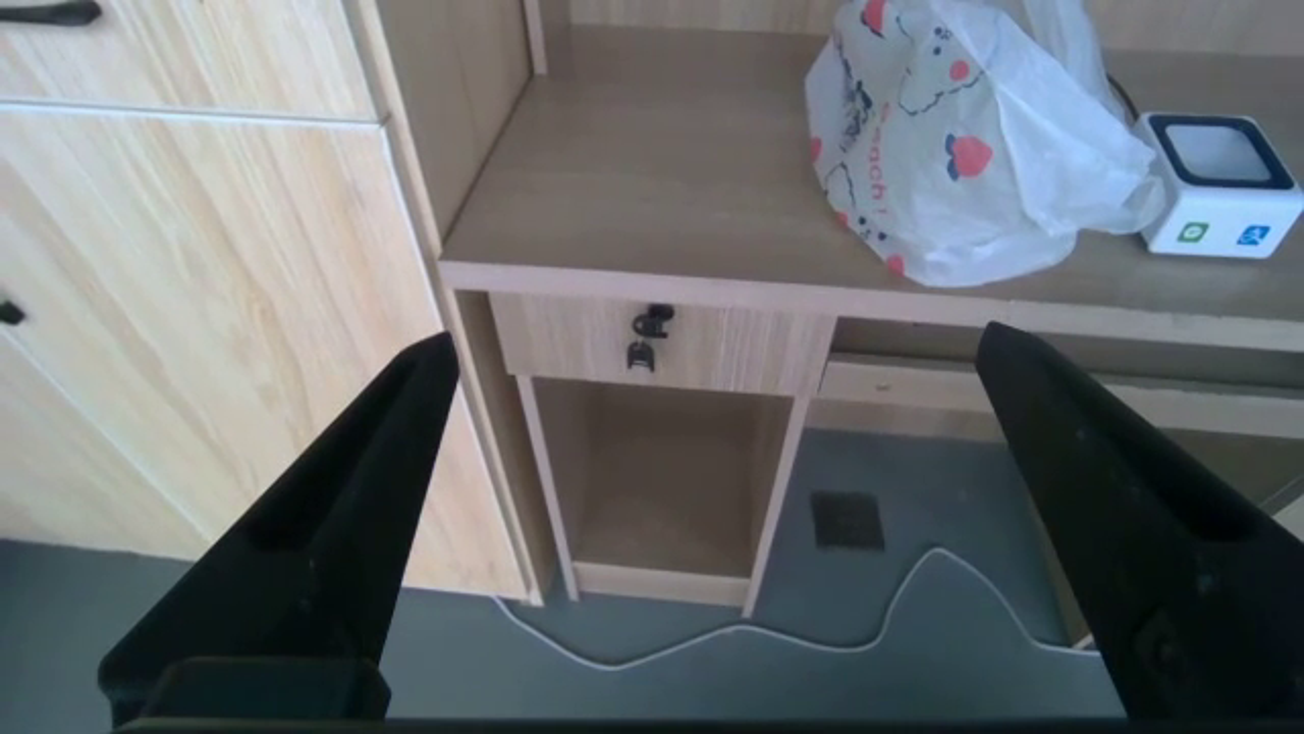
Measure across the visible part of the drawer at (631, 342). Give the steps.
Physical span ≈ 28.4 cm
Endpoints: (499, 333), (826, 356)
Apparent span = √((826 − 499)² + (356 − 333)²) = 328 px
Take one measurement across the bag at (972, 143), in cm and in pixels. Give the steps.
Physical span ≈ 23.9 cm
Endpoints: (811, 143), (1144, 143)
Apparent span = 1144 − 811 = 333 px
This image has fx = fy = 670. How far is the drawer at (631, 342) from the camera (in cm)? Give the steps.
Distance from the camera = focal length × physical span / apparent span = 670 × 28.4 / 328 = 58.0 cm
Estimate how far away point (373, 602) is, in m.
0.096
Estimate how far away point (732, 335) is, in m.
0.563
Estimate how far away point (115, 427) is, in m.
0.730
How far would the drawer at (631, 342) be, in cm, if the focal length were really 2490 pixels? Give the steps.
Distance from the camera = focal length × physical span / apparent span = 2490 × 28.4 / 328 = 215.6 cm
